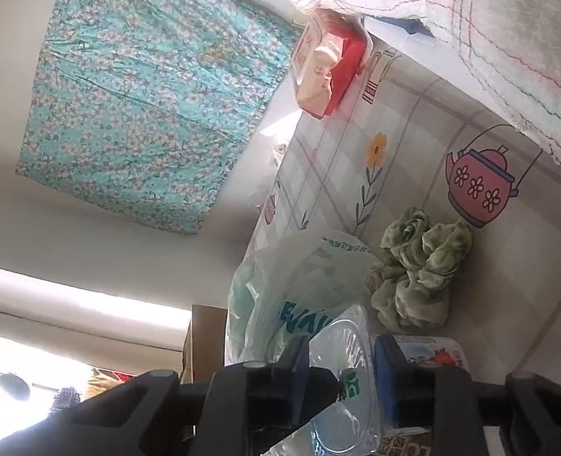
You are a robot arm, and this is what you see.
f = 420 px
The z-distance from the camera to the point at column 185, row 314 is 199 centimetres.
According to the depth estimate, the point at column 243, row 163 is 224 centimetres from the camera.
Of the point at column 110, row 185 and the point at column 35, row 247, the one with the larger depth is the point at column 110, row 185.
